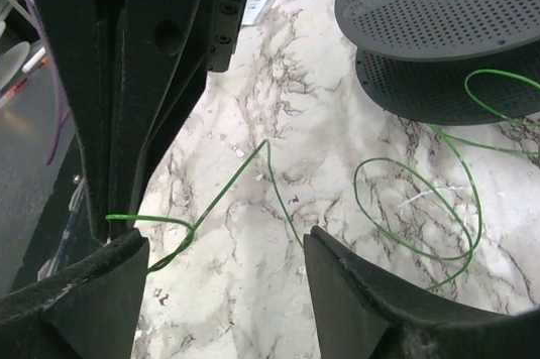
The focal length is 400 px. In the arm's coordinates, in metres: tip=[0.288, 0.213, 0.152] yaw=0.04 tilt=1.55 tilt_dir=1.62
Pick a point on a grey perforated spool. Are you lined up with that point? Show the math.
Grey perforated spool: pixel (491, 1)
Going straight down, the gripper lands at: (334, 341)
Offset right in the picture ≈ 0.151 m
Offset up in the picture ≈ 0.167 m
Picture right, in the arm's axes = (cos(yaw), sin(yaw)) = (cos(0.04), sin(0.04)) = (0.999, 0.040)
Picture up, in the arm's axes = (-sin(yaw), cos(yaw)) = (-0.040, 0.999)
Move = offset right * picture right + offset up * picture up = 0.151 * (0.999, 0.040) + 0.167 * (-0.040, 0.999) = (0.144, 0.173) m
New position = tip + move = (0.288, 0.213) + (0.144, 0.173) = (0.432, 0.386) m
Length of the move = sqrt(0.144^2 + 0.173^2) = 0.225 m
Lined up (within 0.02 m)? 0.225 >= 0.02, so no
